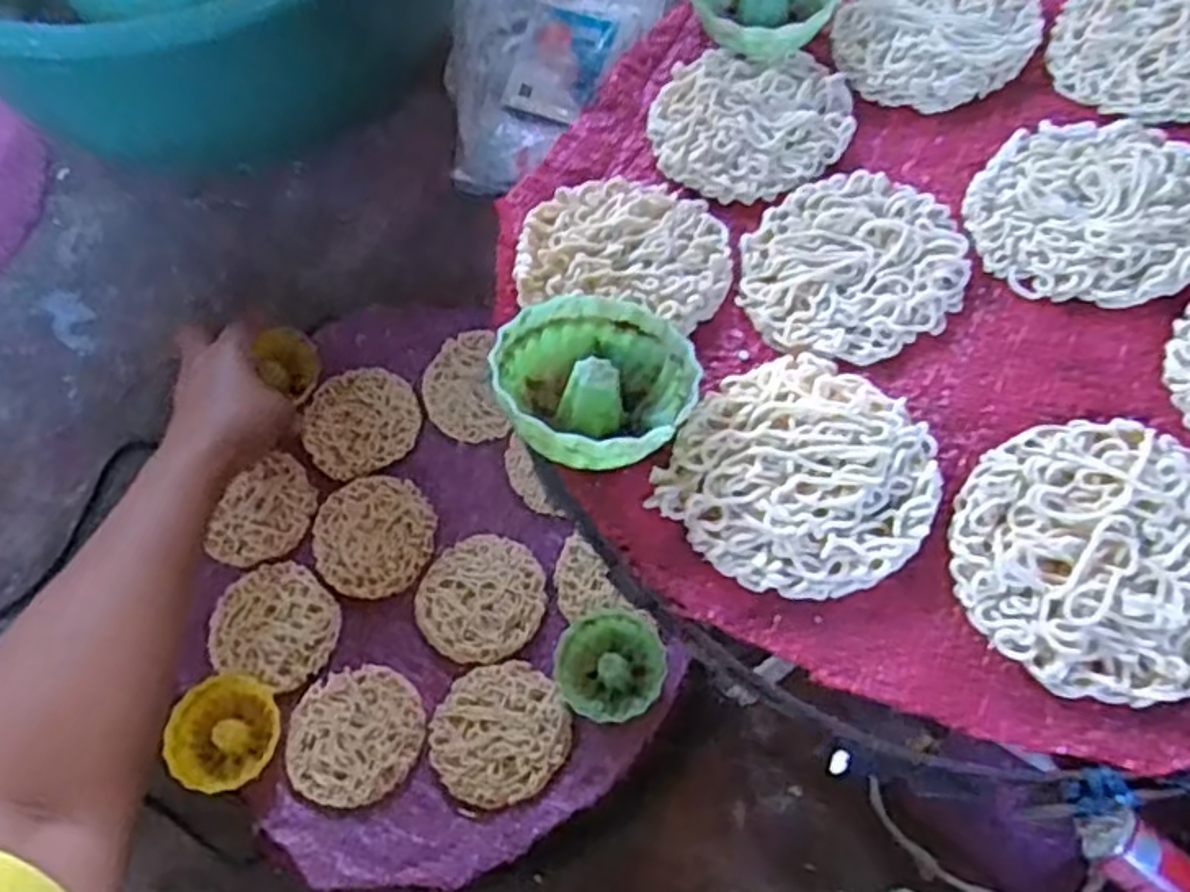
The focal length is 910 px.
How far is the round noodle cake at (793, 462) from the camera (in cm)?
26.7
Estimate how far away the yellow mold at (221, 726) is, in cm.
50.2
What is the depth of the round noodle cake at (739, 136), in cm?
34.7
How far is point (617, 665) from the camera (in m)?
0.51
